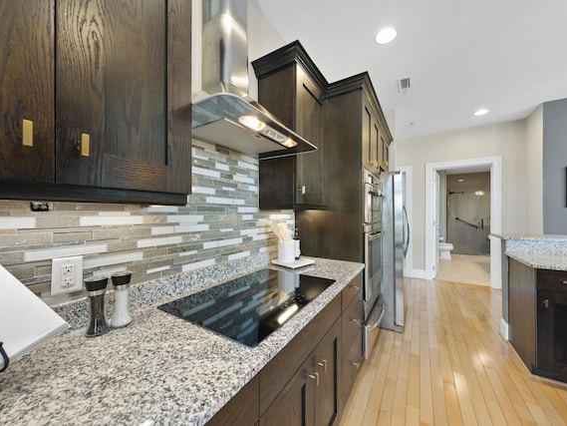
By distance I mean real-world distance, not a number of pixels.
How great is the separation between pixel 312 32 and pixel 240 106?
1533mm

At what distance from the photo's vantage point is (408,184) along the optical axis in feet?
14.2

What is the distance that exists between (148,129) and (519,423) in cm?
241

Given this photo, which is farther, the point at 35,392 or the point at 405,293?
the point at 405,293

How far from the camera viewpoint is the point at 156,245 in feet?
3.37

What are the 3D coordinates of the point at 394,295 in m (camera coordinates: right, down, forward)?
(1.16, 0.87, 2.44)

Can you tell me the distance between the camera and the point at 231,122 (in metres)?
1.00

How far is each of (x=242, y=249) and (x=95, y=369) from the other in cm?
95

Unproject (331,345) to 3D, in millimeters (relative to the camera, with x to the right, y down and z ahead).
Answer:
(239, 659, 1160)

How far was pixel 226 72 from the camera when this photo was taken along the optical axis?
1173 millimetres

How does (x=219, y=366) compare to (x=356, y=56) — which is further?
(x=356, y=56)

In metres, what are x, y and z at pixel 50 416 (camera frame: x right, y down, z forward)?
(-0.44, 0.38, 0.44)

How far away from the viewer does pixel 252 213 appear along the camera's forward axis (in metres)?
1.59

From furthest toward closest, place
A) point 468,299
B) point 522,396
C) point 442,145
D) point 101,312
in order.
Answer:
1. point 442,145
2. point 468,299
3. point 522,396
4. point 101,312

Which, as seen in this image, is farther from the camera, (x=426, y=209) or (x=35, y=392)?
(x=426, y=209)

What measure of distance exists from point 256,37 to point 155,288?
1.77 m

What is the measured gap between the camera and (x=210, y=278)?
1.25 meters

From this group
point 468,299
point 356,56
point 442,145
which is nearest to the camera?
point 356,56

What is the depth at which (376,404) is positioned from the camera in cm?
151

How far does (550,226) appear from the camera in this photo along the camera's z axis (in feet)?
9.96

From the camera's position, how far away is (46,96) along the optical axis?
0.51 metres

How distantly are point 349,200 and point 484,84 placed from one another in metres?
2.39

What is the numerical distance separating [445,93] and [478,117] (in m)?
1.16
